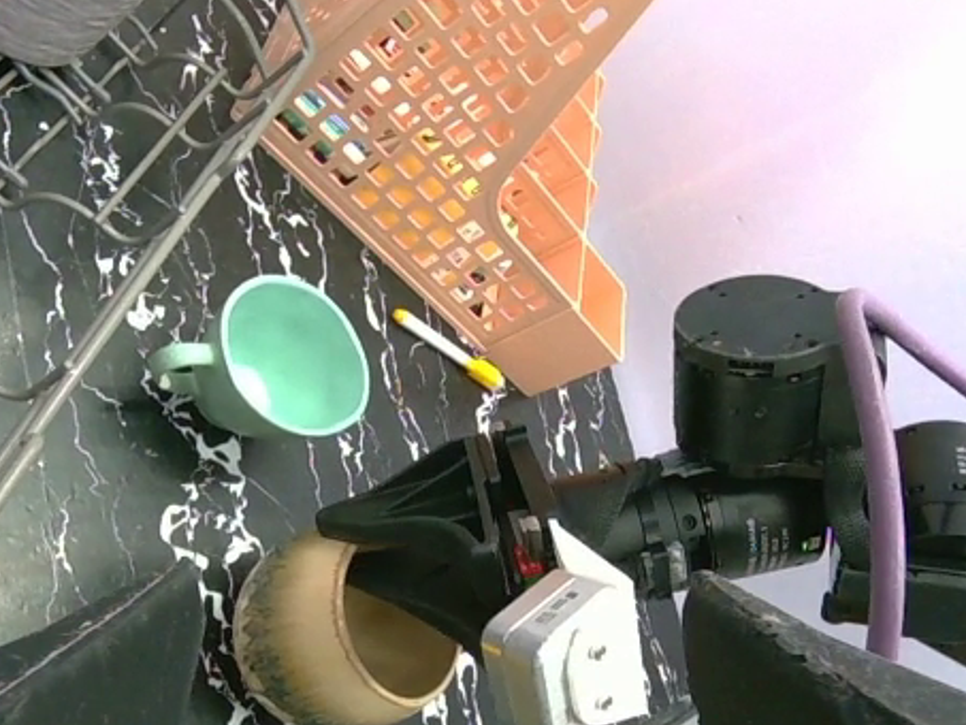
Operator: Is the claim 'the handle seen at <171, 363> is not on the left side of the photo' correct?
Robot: No
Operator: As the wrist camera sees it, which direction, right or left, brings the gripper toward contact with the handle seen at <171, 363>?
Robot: Left
